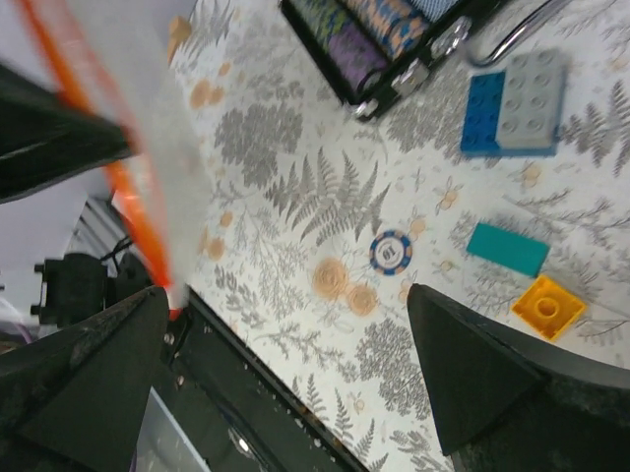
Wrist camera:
Does the poker chip located at (391,252) lie closer than 100 millimetres to the tips of the claw? Yes or no? No
How far does the arm still need to advance before the fingertips are even with the strip located at (134,206)? Ignoring sideways offset, the strip located at (134,206) is ahead of the fingertips along the tool axis by 103 millimetres.
What left-right shift would put the TCP in line with the teal brick located at (508,248)? I need to move sideways to line up with the teal brick located at (508,248), and the move is 157 millimetres right.
Tell the distance of the fingers tips to the orange brick located at (547,305). The gap from the gripper tips to the orange brick located at (547,305) is around 213 millimetres.
how far is the teal brick located at (508,248) in front of gripper along the direction its pointing Looking down the gripper's axis, the fingertips are behind the teal brick located at (508,248) by 109 millimetres.
Horizontal alignment with the strip located at (134,206) requires moving which way, left or right? The strip located at (134,206) lies to the gripper's left.
